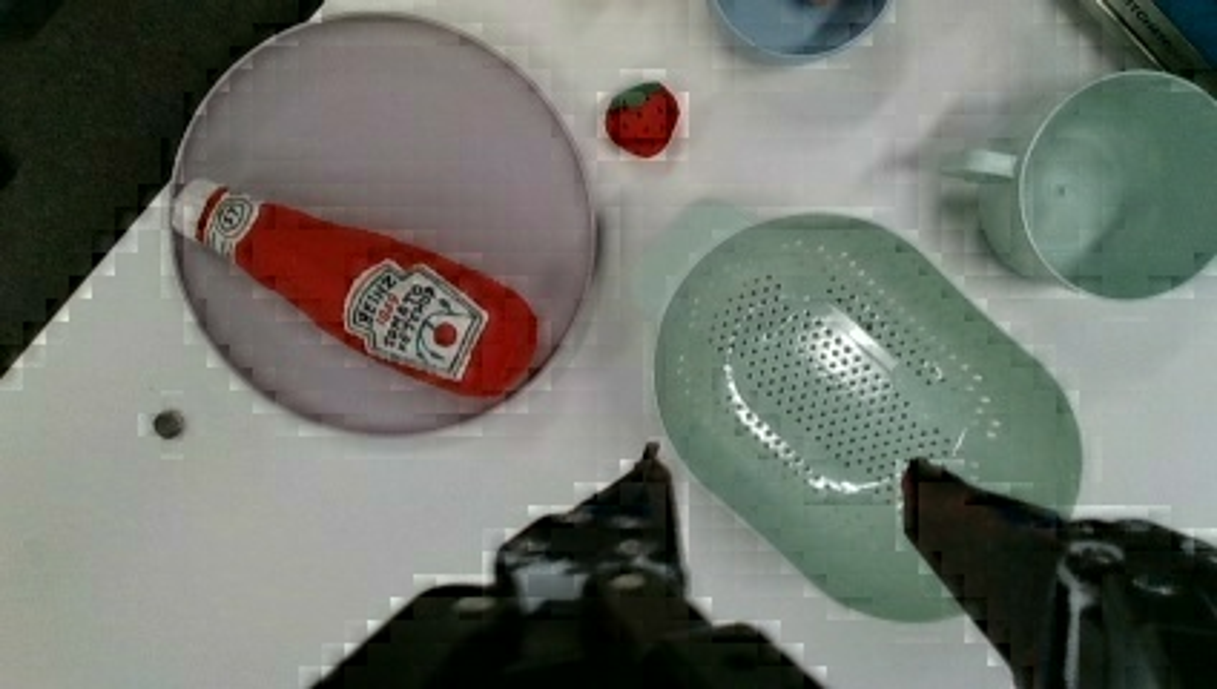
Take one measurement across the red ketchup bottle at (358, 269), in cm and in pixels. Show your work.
Real size ≈ 6.1 cm
Edge pixels: (331, 333), (374, 232)
Size in the image = √((374 − 331)² + (333 − 232)²) = 110 px
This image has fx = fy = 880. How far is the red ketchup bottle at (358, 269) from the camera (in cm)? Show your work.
Distance from the camera = focal length × real size ÷ size in the image = 880 × 6.1 ÷ 110 = 48.8 cm
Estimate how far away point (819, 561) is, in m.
0.505
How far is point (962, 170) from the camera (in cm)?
52.6
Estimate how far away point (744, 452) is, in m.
0.514
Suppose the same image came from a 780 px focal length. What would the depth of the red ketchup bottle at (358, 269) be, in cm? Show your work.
Distance from the camera = focal length × real size ÷ size in the image = 780 × 6.1 ÷ 110 = 43.3 cm
